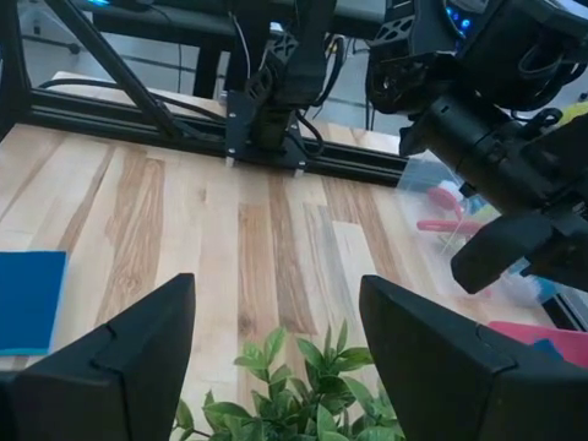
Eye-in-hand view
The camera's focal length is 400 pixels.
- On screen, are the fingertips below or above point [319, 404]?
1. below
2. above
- 2
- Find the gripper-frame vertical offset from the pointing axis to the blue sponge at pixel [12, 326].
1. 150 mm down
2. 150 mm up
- 1
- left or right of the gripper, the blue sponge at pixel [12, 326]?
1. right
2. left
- 2
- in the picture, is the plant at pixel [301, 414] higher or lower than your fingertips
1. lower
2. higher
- 1
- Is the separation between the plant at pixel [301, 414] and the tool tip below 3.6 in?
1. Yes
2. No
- 2
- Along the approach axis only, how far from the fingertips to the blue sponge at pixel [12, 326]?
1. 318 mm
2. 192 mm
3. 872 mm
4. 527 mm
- 2
